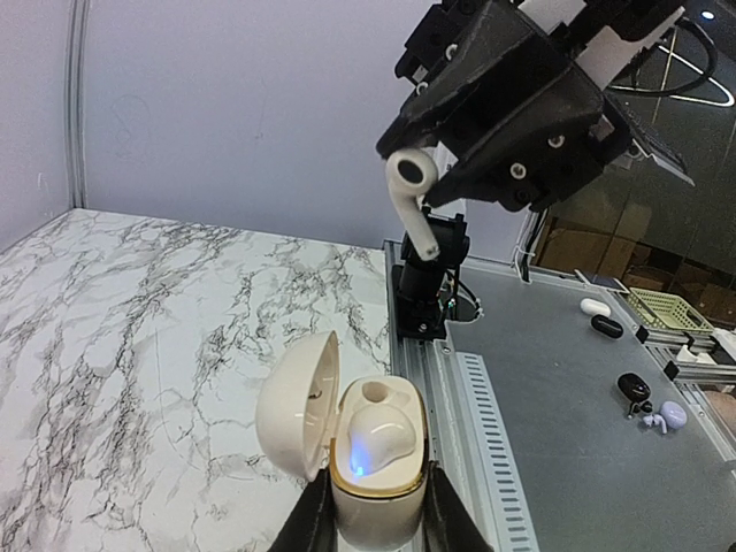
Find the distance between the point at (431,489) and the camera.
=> 3.1in.
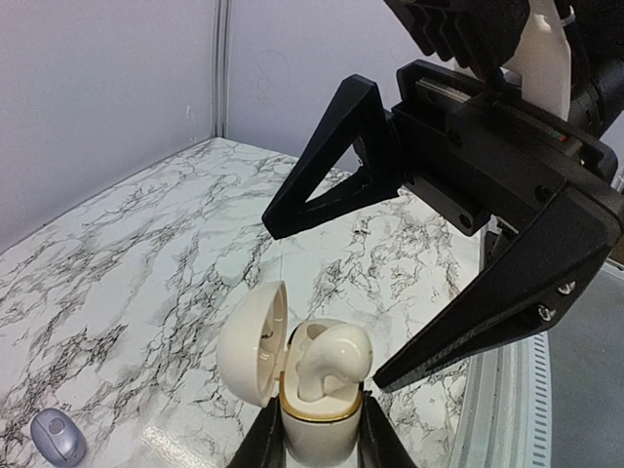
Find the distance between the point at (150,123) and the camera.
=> 25.9in.
